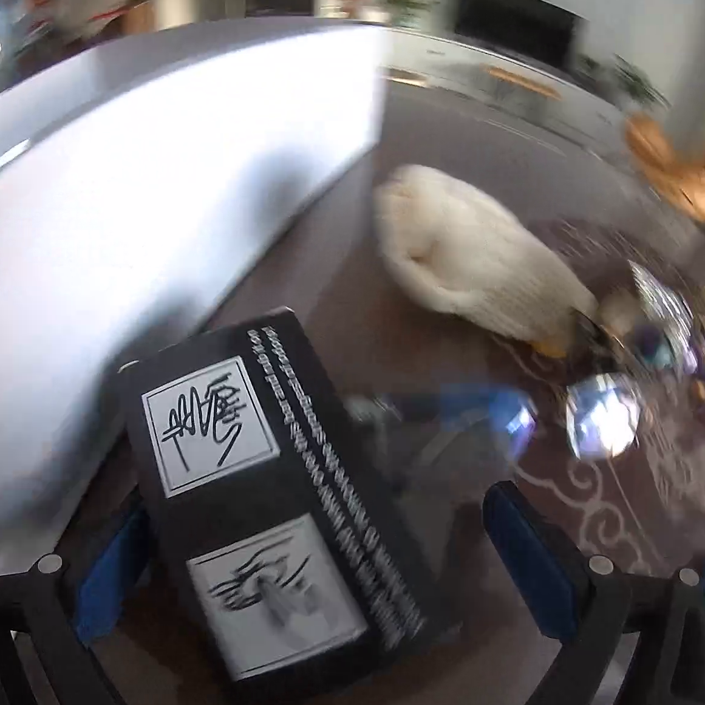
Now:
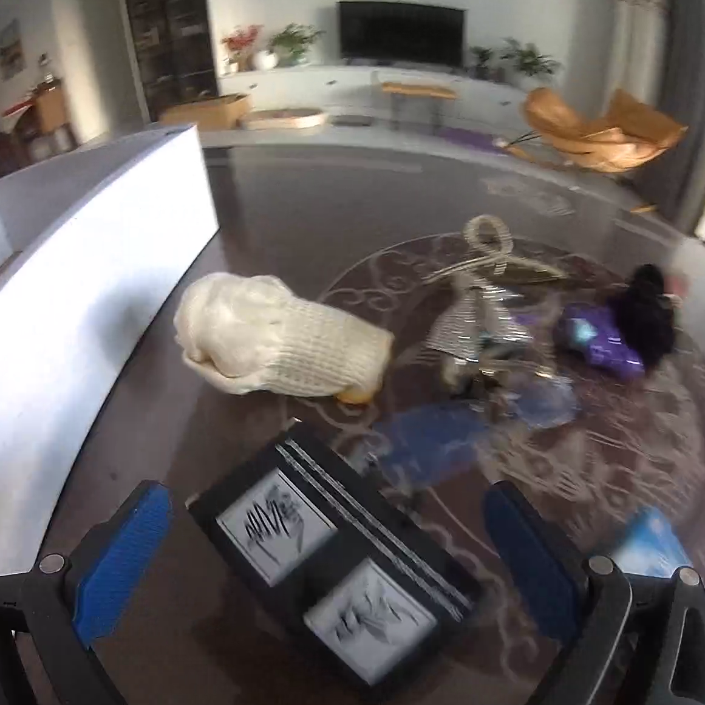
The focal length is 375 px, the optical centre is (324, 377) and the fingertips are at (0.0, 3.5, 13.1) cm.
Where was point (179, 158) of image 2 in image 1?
[354, 49]
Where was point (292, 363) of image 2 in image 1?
[511, 292]
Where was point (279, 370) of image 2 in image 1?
[494, 296]
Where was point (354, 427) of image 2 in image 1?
[552, 384]
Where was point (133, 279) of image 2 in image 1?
[295, 153]
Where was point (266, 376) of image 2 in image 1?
[479, 299]
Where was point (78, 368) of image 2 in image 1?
[223, 229]
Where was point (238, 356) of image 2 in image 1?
[467, 264]
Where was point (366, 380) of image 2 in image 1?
[570, 334]
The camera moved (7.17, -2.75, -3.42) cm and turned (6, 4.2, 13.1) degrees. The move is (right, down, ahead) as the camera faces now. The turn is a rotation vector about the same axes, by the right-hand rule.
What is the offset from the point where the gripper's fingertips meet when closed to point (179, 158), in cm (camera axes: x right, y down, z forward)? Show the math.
Match in image 1: (354, 49)
Lens distortion: too large to triangulate
Estimated depth ≈ 22.2 cm
Right of the camera ≈ -10.5 cm
Down from the camera ≈ -15.7 cm
From the fingertips = (right, down, depth) - fingertips = (-10.5, -15.7, 22.2) - (0.0, 3.5, 13.1) = (-10.5, -19.2, 9.1) cm
Would the fingertips close on that exact spot? no
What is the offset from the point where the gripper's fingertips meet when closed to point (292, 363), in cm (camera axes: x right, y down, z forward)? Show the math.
Match in image 1: (511, 292)
Lens distortion: too large to triangulate
Estimated depth ≈ 16.9 cm
Right of the camera = (x - centre x) × depth / focal length = (292 - 324) × 16.9 / 375 = -1.4 cm
Down from the camera = (y - centre y) × depth / focal length = (363 - 377) × 16.9 / 375 = -0.6 cm
From the fingertips = (right, down, depth) - fingertips = (-1.4, -0.6, 16.9) - (0.0, 3.5, 13.1) = (-1.4, -4.1, 3.8) cm
Would the fingertips close on that exact spot? no
